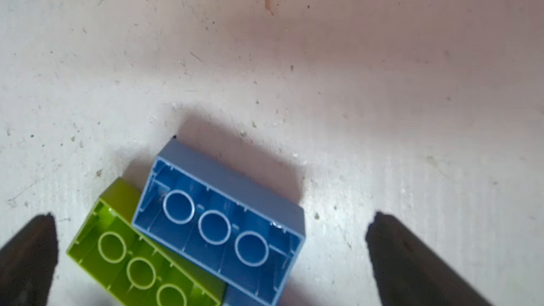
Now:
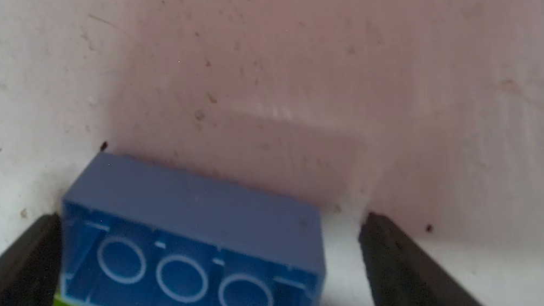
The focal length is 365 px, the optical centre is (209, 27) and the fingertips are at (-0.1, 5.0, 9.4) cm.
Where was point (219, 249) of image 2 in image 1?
[245, 210]
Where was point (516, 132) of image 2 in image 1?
[432, 189]
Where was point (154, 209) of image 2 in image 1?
[209, 180]
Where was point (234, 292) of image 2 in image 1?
[245, 243]
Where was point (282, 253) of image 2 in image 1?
[283, 222]
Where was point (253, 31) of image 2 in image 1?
[290, 89]
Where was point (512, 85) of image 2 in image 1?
[432, 160]
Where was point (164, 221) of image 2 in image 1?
[216, 185]
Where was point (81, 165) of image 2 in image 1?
[155, 146]
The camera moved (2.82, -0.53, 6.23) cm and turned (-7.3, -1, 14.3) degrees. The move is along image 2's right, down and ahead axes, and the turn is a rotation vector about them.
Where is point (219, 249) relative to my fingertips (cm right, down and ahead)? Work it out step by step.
In image 1: (245, 210)
Lens distortion: small
Without the rotation = (245, 210) rotated by (7.3, 1, -14.3) degrees = (286, 142)
Parallax in y = 142 − 249 = -107 px
Pixels from centre = 142 − 27 = 115 px
Depth = (focal length × move down − pixels from centre × move ahead) / parallax = (365 × (-0.53) − 115 × 6.23) / (-107) = (-193.45 − 716.45) / (-107) = -909.9 / (-107) = 8.5 cm
Right of the camera ≈ 0.2 cm
Down from the camera ≈ 4.9 cm
From the fingertips = (right, down, depth) − fingertips = (0.2, 4.9, 8.5) − (-0.1, 5.0, 9.4) = (0.3, -0.1, -0.9) cm
Between the fingers? yes
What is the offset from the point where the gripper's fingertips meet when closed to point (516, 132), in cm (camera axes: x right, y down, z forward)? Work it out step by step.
In image 1: (432, 189)
Lens distortion: small
Without the rotation = (432, 189) rotated by (7.3, 1, -14.3) degrees = (459, 80)
Parallax in x = 459 − 516 = -57 px
Pixels from centre = 459 − 209 = 250 px
Depth = (focal length × move right − pixels from centre × move ahead) / parallax = (365 × 2.82 − 250 × 6.23) / (-57) = (1029.3 − 1557.5) / (-57) = -528.2 / (-57) = 9.3 cm
Right of the camera ≈ 7.9 cm
Down from the camera ≈ 2.5 cm
From the fingertips = (right, down, depth) − fingertips = (7.9, 2.5, 9.3) − (-0.1, 5.0, 9.4) = (8.0, -2.5, -0.1) cm
Between the fingers? no
